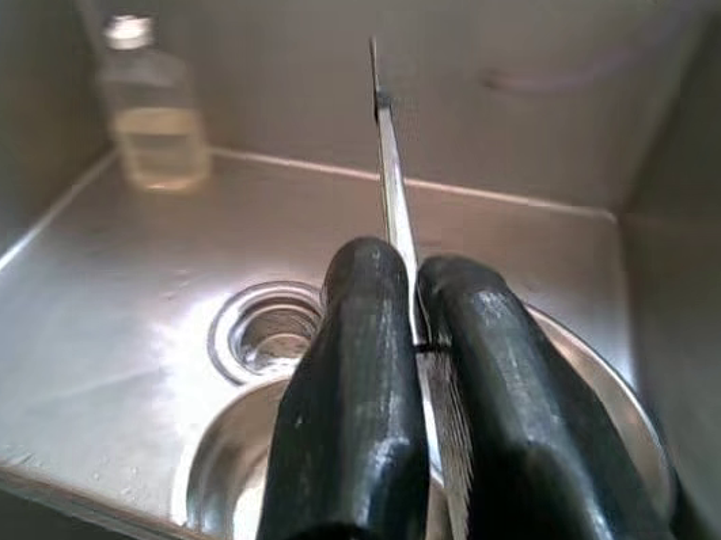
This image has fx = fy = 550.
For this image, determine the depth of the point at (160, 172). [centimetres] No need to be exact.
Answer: 52 centimetres
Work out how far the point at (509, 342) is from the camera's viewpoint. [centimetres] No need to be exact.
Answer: 7 centimetres
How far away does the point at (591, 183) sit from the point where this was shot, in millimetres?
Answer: 485 millimetres
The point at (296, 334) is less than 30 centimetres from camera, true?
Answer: no
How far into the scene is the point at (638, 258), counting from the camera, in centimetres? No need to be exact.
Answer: 42 centimetres
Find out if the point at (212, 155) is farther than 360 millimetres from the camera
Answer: yes
